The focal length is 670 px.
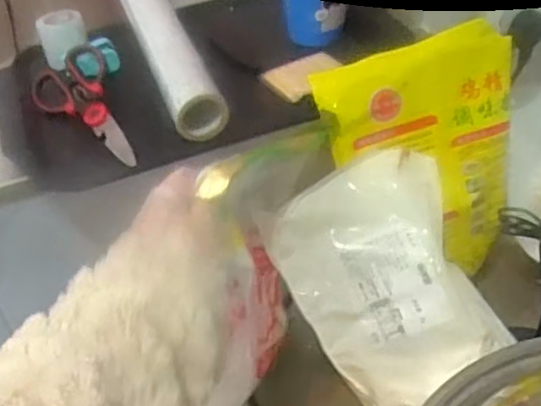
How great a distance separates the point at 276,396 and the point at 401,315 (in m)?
0.182

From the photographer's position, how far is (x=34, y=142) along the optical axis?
64.8 centimetres

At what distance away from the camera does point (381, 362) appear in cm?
61.9

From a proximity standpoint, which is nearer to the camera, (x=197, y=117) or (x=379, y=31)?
(x=197, y=117)

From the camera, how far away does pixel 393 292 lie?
61.5 cm

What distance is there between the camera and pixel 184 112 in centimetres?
60.6

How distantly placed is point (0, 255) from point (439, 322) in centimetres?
42.8

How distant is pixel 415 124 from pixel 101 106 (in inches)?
12.00

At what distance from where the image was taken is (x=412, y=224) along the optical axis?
2.023 ft

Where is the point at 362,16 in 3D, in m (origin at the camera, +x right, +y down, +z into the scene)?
(0.102, -0.207, 0.751)

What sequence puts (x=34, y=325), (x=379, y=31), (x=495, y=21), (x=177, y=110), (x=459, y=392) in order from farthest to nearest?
(x=379, y=31)
(x=495, y=21)
(x=177, y=110)
(x=459, y=392)
(x=34, y=325)

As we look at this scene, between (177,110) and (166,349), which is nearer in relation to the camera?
(166,349)

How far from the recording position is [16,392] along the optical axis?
1.034 feet

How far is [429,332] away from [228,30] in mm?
411

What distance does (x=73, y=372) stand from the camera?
1.091 ft

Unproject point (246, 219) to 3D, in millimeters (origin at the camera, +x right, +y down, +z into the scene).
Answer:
(-22, 15, 602)

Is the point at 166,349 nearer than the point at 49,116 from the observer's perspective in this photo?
Yes

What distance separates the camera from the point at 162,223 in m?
0.451

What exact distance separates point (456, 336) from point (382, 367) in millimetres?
73

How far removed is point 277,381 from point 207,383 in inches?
12.64

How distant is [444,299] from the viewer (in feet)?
1.997

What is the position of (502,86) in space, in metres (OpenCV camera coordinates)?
(0.227, -0.114, 0.664)

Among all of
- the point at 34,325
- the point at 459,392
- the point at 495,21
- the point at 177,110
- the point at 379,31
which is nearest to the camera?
the point at 34,325
